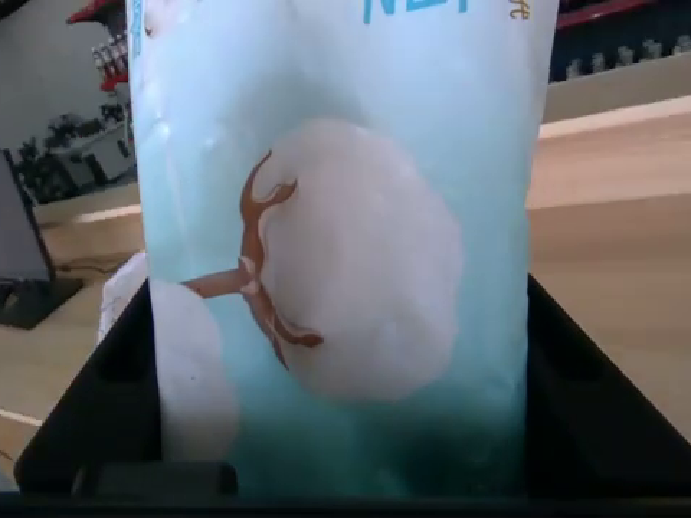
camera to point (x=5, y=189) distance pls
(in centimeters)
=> 87.9 cm
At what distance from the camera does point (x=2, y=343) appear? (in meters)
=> 0.942 m
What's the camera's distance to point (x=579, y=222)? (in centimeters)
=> 63.5 cm
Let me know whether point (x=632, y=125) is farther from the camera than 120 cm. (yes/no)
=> no
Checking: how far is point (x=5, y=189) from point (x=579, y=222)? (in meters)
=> 1.023 m
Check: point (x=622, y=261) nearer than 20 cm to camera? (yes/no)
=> no
